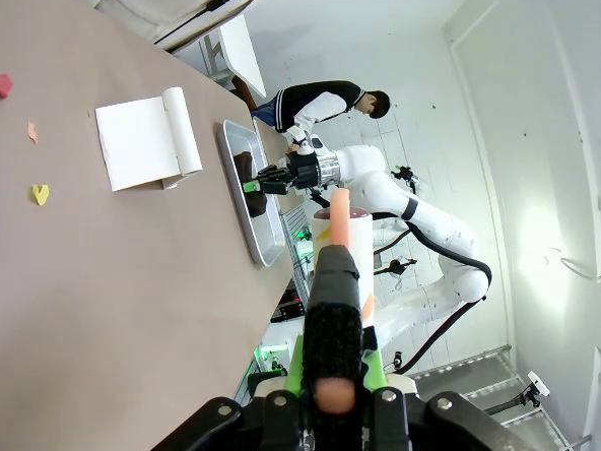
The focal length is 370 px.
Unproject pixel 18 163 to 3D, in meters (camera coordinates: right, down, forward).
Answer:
(-0.239, -0.055, 0.245)

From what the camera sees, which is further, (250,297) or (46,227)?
(250,297)

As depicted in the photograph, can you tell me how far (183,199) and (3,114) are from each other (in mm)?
341

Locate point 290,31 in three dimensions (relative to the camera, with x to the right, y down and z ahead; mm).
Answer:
(-98, -1865, 3216)

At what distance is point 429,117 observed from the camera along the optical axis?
12.018ft

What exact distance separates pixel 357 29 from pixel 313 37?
456 millimetres

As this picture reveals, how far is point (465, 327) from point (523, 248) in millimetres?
1262

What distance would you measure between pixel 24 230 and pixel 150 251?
195mm

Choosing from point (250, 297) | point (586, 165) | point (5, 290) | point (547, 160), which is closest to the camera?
point (5, 290)

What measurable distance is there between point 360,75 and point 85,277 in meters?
3.866

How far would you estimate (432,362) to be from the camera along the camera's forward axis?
4052mm

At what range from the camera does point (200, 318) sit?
51.4 centimetres

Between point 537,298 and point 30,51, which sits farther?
point 537,298

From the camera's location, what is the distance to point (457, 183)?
3717mm

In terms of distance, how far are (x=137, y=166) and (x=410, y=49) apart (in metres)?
3.926

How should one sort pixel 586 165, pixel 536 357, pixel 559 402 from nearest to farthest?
1. pixel 586 165
2. pixel 559 402
3. pixel 536 357

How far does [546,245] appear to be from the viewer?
2.726 m

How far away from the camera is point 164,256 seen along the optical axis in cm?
46.3

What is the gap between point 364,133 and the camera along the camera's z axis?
3.785 metres

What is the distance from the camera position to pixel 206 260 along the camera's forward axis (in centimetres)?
59.0

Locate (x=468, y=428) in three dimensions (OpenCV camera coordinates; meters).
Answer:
(0.041, 0.050, 0.074)

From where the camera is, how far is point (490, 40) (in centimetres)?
264.7

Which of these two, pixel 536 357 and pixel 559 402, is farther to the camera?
pixel 536 357
